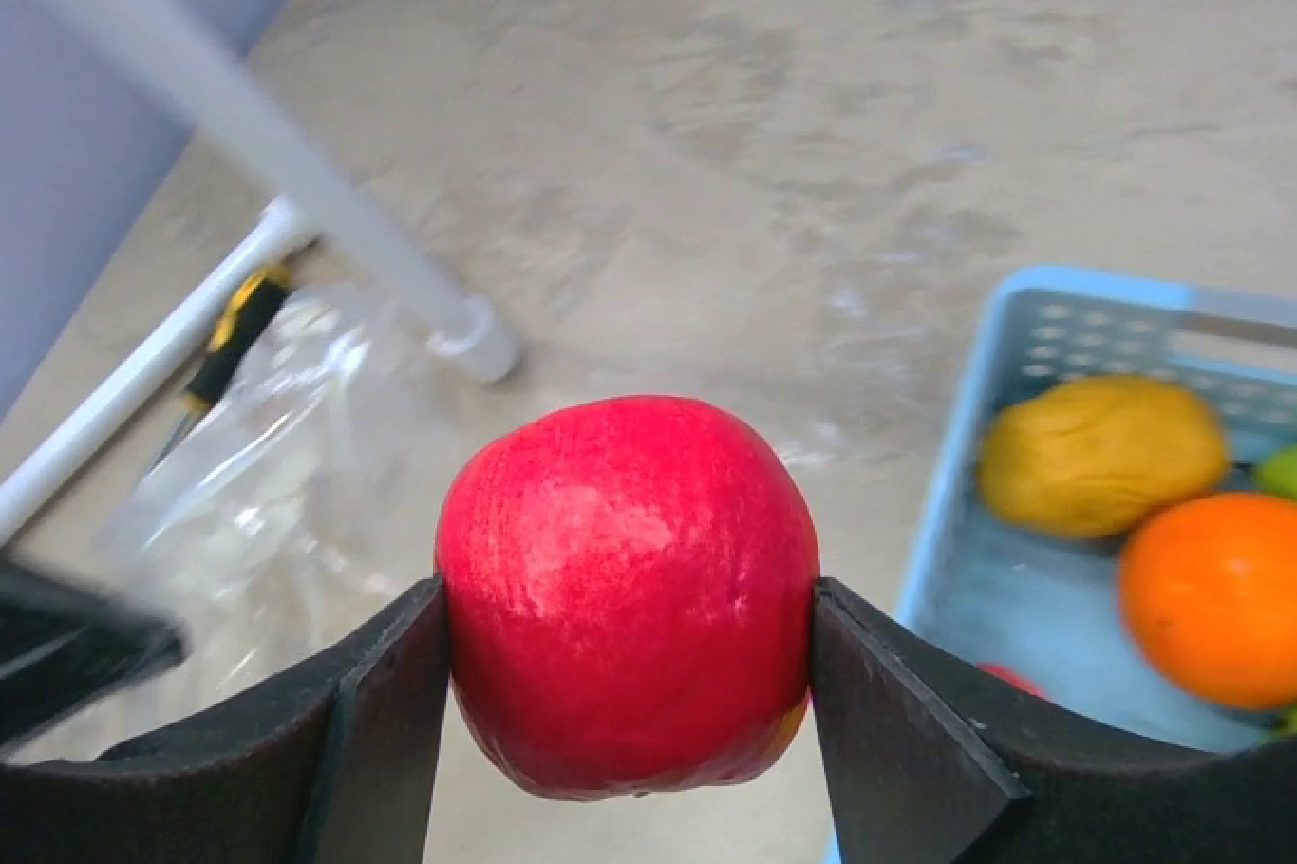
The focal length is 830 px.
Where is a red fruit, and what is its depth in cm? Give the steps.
Position in the image: (623, 526)
Edge pixels: (609, 398), (653, 791)
Apparent size = √((653 − 609)² + (791 − 398)²) = 395 px
True size ≈ 6.4 cm
Distance from the camera = focal length × true size / apparent size = 830 × 6.4 / 395 = 13.4 cm
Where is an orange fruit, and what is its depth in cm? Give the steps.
Position in the image: (1250, 602)
Edge pixels: (1211, 497), (1285, 704)
Apparent size = √((1285 − 1211)² + (704 − 497)²) = 220 px
True size ≈ 7.1 cm
Distance from the camera = focal length × true size / apparent size = 830 × 7.1 / 220 = 26.8 cm
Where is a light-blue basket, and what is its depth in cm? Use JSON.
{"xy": [1009, 589], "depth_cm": 35.2}
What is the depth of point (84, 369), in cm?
58.1
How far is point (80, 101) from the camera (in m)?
0.59
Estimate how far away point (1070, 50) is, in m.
0.44
